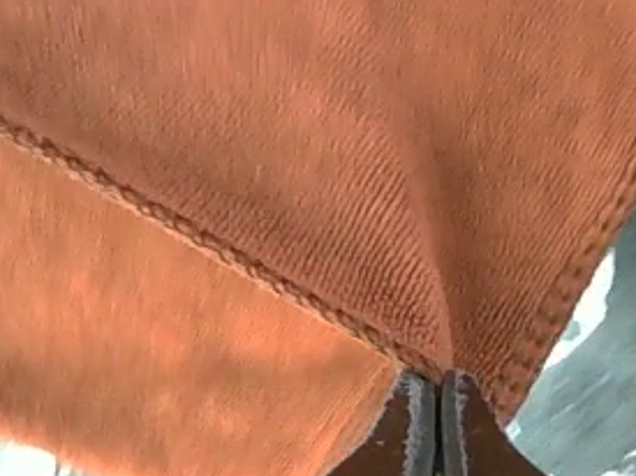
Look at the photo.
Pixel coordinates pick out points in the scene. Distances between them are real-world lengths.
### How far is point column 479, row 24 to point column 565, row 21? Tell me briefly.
Straight line: 16 millimeters.

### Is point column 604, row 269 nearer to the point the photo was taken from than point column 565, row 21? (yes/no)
No

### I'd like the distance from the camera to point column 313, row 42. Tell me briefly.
Close to 177 millimeters.

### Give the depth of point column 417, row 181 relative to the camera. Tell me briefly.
Approximately 170 millimeters.

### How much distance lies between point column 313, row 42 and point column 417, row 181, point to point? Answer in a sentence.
The distance is about 34 millimeters.

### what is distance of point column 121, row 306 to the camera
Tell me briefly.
231 millimeters or so.

